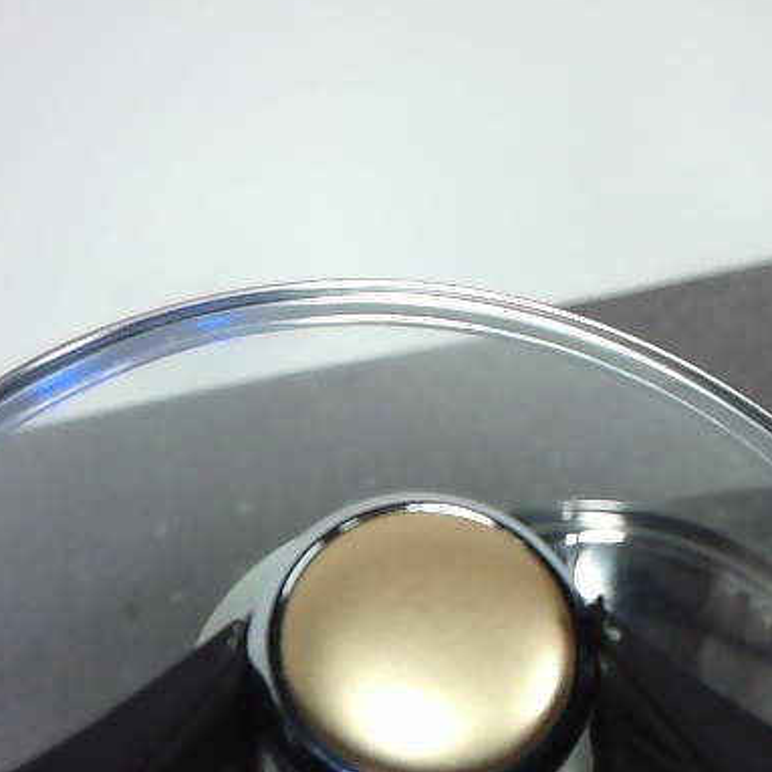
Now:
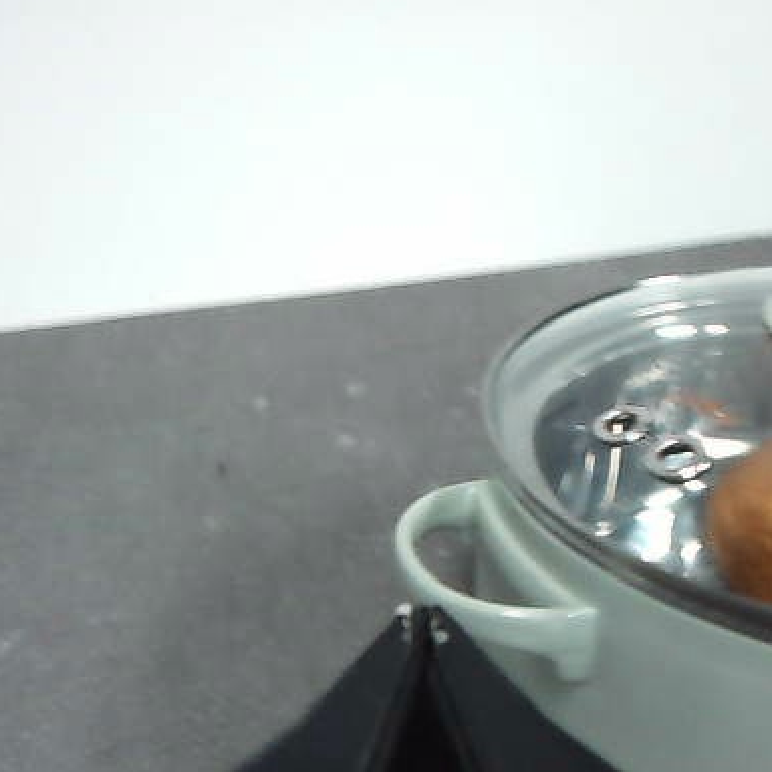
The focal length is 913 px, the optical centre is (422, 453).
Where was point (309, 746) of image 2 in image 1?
on the gripper
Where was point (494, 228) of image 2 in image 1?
hidden
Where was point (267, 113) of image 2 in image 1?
[148, 240]
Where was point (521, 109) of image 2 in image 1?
[384, 220]
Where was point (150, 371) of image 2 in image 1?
[57, 495]
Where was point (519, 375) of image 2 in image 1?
hidden
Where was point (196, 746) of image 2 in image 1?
out of view
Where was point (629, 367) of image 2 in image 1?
hidden
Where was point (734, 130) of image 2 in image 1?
[576, 222]
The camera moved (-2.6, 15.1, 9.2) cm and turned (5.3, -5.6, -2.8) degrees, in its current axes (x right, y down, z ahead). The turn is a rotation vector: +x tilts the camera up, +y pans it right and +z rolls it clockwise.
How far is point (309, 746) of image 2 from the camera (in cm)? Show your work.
Same point in image 1: it moves with the camera, so can't triangulate
Depth by eye ≈ 9.0 cm
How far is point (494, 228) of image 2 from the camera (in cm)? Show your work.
Same point in image 1: hidden, so can't triangulate
Depth by eye ≈ 81.3 cm
